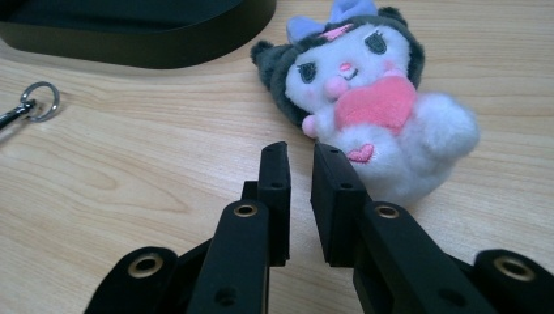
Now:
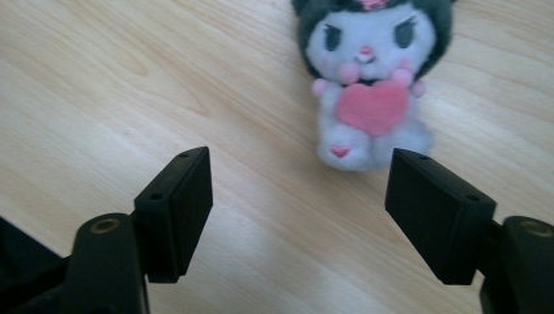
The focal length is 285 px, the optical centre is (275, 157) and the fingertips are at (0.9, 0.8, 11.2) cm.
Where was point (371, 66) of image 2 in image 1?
[357, 78]
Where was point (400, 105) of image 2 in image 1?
[408, 87]
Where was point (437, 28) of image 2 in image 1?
[403, 34]
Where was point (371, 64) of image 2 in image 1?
[356, 77]
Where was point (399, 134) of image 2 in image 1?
[424, 109]
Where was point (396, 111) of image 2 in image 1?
[407, 93]
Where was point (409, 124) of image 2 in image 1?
[432, 97]
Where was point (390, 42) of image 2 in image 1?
[365, 51]
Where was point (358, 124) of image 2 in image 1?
[370, 117]
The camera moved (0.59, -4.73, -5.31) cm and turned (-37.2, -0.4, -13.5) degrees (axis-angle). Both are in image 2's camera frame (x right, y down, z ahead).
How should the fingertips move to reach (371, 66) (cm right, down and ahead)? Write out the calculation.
Match in image 1: (357, 78)
Lens distortion: small
Without the rotation = (357, 78) rotated by (37.2, 0.4, 13.5) degrees = (459, -171)
Parallax in y = -171 - 66 = -237 px
Pixels from centre = -171 - 157 = -328 px
Depth = (focal length * move down - pixels from centre * move ahead) / parallax = (285 * (-4.73) - (-328) * (-5.31)) / (-237) = (-1348.05 - 1741.68) / (-237) = -3089.73 / (-237) = 13.0 cm
Right of the camera = (x - centre x) * depth / focal length = (371 - 275) * 13.0 / 285 = 4.4 cm
Down from the camera = (y - centre y) * depth / focal length = (66 - 157) * 13.0 / 285 = -4.2 cm
Offset = (right, down, depth) - fingertips = (4.4, -4.2, 13.0) - (0.9, 0.8, 11.2) = (3.5, -5.0, 1.8) cm
Is that point where the fingertips would close? no
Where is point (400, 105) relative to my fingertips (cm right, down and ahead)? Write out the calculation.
Match in image 1: (408, 87)
Lens distortion: small
Without the rotation = (408, 87) rotated by (37.2, 0.4, 13.5) degrees = (520, -129)
Parallax in y = -129 - 105 = -234 px
Pixels from centre = -129 - 157 = -286 px
Depth = (focal length * move down - pixels from centre * move ahead) / parallax = (285 * (-4.73) - (-286) * (-5.31)) / (-234) = (-1348.05 - 1518.66) / (-234) = -2866.71 / (-234) = 12.3 cm
Right of the camera = (x - centre x) * depth / focal length = (400 - 275) * 12.3 / 285 = 5.4 cm
Down from the camera = (y - centre y) * depth / focal length = (105 - 157) * 12.3 / 285 = -2.2 cm
Offset = (right, down, depth) - fingertips = (5.4, -2.2, 12.3) - (0.9, 0.8, 11.2) = (4.5, -3.0, 1.1) cm
Is that point where the fingertips would close? no
